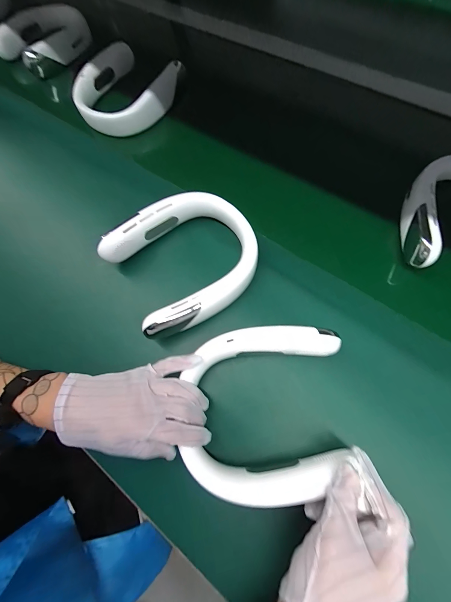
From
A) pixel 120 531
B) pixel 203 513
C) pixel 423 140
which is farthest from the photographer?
pixel 423 140

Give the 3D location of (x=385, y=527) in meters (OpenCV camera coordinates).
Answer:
(0.136, 0.193, 0.222)

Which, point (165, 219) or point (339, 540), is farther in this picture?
point (165, 219)

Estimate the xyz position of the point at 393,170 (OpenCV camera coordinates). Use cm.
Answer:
(51.3, -39.8, 79.6)

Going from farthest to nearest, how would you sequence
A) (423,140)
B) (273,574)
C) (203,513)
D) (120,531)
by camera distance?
(423,140) > (120,531) > (203,513) > (273,574)

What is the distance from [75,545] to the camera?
322mm

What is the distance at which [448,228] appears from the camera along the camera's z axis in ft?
1.366

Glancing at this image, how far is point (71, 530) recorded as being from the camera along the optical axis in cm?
32.7

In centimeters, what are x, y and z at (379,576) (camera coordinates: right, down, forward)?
(12.2, 21.8, 20.6)

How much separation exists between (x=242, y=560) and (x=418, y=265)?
419mm

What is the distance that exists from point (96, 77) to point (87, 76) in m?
0.019

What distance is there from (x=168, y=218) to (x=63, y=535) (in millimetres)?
429

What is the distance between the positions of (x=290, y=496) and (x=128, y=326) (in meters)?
0.937

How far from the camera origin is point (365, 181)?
0.848 metres

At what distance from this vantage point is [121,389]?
0.958 ft

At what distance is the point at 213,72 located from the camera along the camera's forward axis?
23.60 inches

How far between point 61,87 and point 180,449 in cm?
86.9

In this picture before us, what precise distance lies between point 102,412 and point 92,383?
0.041m

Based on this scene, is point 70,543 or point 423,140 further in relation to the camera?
point 423,140

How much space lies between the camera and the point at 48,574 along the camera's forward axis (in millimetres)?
265

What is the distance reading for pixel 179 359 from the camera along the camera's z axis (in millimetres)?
315

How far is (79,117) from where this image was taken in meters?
0.539
